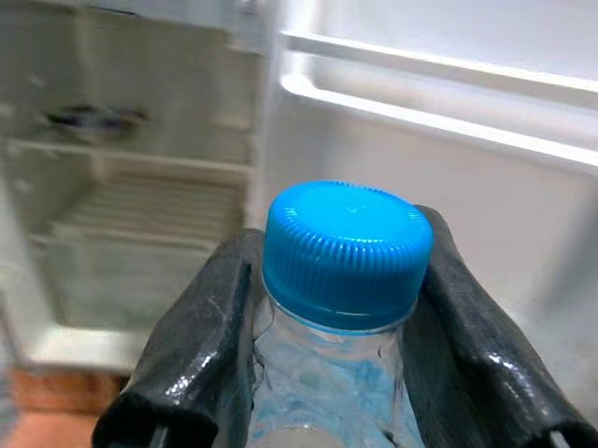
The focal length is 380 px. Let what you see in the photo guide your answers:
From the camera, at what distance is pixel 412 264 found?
0.062 meters

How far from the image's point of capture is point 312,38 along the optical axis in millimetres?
295

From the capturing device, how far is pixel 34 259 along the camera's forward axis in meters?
0.694

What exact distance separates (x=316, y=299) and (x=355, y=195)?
0.079 ft

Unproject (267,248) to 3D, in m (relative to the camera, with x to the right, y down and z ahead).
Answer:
(-0.006, 0.005, 0.071)

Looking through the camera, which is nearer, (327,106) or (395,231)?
(395,231)

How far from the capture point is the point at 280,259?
67mm

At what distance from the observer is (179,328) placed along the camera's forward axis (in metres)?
0.061

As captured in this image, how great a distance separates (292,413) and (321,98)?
28.4cm

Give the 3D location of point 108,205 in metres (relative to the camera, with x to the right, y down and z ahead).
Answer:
(-0.391, -0.028, 0.778)

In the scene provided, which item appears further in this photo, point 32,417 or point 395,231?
point 32,417

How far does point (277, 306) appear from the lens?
7.0 centimetres

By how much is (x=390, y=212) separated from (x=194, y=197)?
0.800 m

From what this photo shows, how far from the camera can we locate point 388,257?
6.0 centimetres

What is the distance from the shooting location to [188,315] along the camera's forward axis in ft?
0.204

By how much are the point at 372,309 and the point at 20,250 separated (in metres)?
0.801

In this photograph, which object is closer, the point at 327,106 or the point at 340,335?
the point at 340,335

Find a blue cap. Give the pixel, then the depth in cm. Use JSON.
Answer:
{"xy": [348, 246], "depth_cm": 6.0}
